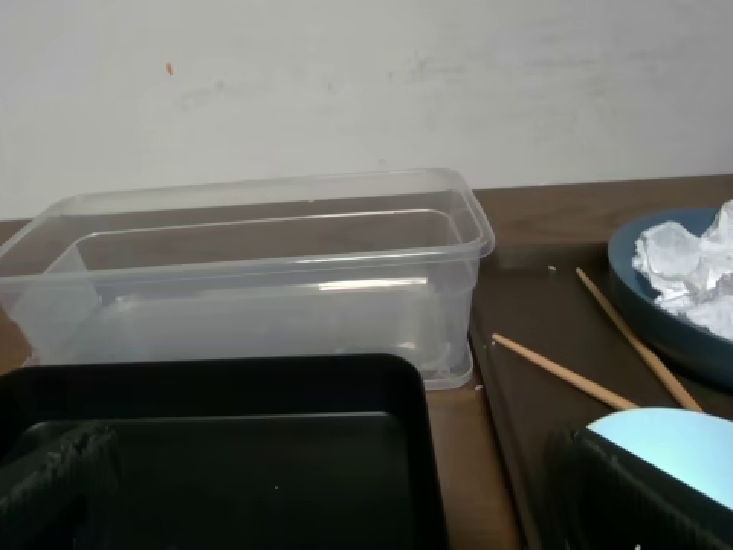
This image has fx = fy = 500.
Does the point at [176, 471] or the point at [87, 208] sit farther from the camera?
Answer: The point at [87, 208].
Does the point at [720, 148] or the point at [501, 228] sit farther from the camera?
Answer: The point at [720, 148].
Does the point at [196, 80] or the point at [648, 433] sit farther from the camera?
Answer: The point at [196, 80].
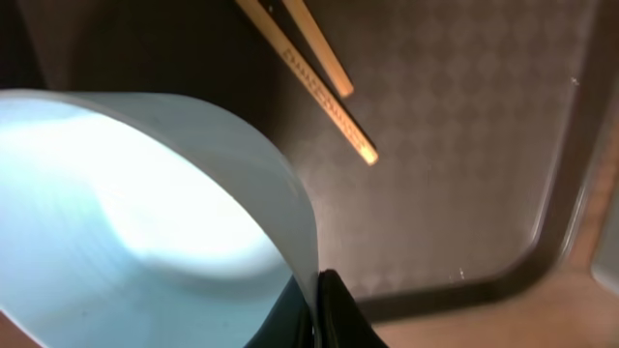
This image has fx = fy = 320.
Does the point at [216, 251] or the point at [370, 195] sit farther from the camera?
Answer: The point at [370, 195].
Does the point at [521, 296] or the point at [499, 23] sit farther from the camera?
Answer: The point at [521, 296].
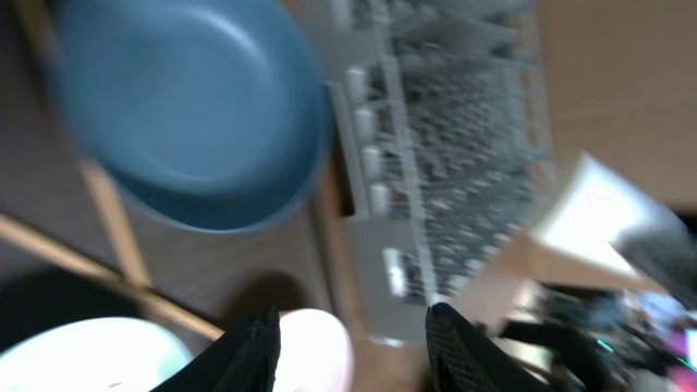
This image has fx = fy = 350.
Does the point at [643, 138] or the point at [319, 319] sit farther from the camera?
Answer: The point at [643, 138].
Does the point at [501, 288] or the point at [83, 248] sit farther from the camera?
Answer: The point at [501, 288].
